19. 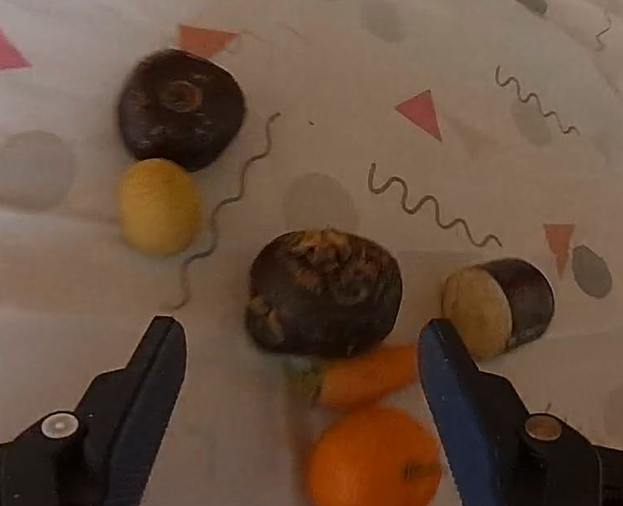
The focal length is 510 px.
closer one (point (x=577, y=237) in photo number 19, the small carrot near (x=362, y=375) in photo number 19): The small carrot near (x=362, y=375) in photo number 19.
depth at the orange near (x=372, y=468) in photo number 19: 12.7 centimetres.
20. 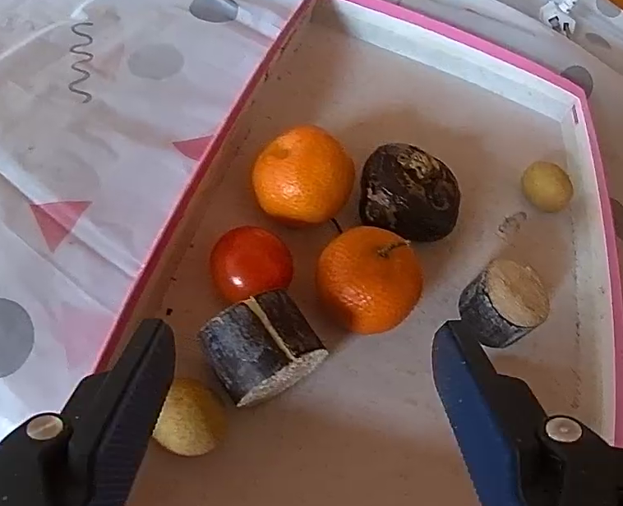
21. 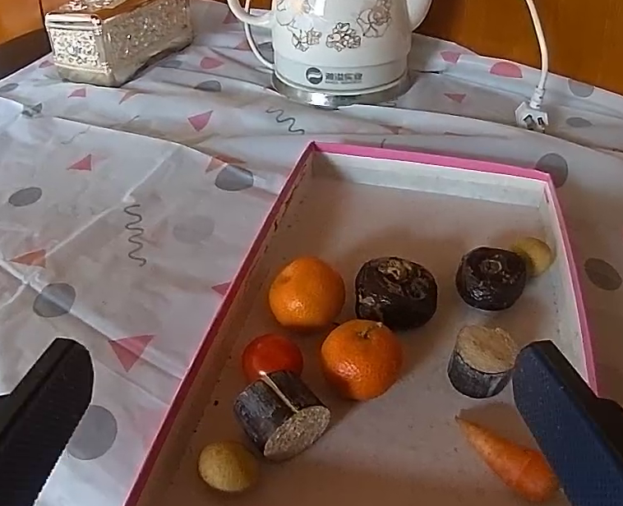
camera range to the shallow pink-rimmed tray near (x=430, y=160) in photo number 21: 36.3 centimetres.
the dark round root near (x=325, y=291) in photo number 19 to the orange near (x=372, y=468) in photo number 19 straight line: 5.1 centimetres.
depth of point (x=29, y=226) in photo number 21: 34.6 centimetres.
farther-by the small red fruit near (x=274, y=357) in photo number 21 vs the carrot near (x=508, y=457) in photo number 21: 3.3 centimetres.
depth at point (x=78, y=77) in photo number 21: 55.6 centimetres.
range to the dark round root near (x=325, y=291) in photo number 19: 14.2 centimetres.
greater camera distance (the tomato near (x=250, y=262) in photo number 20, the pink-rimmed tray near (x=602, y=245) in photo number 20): The pink-rimmed tray.
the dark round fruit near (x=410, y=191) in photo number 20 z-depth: 20.4 centimetres.
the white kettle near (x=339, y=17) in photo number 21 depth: 43.2 centimetres.
